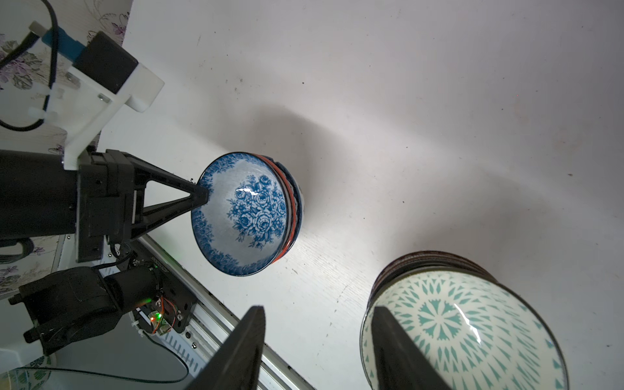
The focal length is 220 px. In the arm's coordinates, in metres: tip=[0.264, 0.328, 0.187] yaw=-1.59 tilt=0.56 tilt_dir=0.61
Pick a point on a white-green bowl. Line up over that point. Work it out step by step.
White-green bowl: at (473, 331)
Going straight down, the gripper lands at: (366, 236)
Gap right in the picture ≈ 0.092 m
Gap up in the picture ≈ -0.054 m
Picture right, in the arm's axes = (cos(yaw), sin(yaw)) = (cos(-1.59), sin(-1.59)) = (-0.019, -1.000)
Picture up, in the arm's axes = (-sin(yaw), cos(yaw)) = (1.000, -0.019)
Move = gap right × picture right + gap up × picture up = 0.092 × (-0.019, -1.000) + (-0.054) × (1.000, -0.019) = (-0.056, -0.091) m
Target = tip + move = (0.264, 0.328) + (-0.056, -0.091) = (0.208, 0.237) m
Distance to move = √((-0.056)² + (-0.091)²) = 0.107 m
Lined up to begin with (within 0.02 m)? 0.107 ≥ 0.02, so no
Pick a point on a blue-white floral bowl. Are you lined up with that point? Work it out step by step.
Blue-white floral bowl: at (246, 209)
Going straight down, the gripper lands at: (366, 236)
Gap right in the picture ≈ -0.139 m
Gap up in the picture ≈ 0.029 m
Picture right, in the arm's axes = (cos(yaw), sin(yaw)) = (cos(-1.59), sin(-1.59)) = (-0.019, -1.000)
Picture up, in the arm's axes = (-sin(yaw), cos(yaw)) = (1.000, -0.019)
Move = gap right × picture right + gap up × picture up = -0.139 × (-0.019, -1.000) + 0.029 × (1.000, -0.019) = (0.032, 0.138) m
Target = tip + move = (0.264, 0.328) + (0.032, 0.138) = (0.296, 0.466) m
Distance to move = √(0.032² + 0.138²) = 0.142 m
Lined up (within 0.02 m)? 0.142 ≥ 0.02, so no
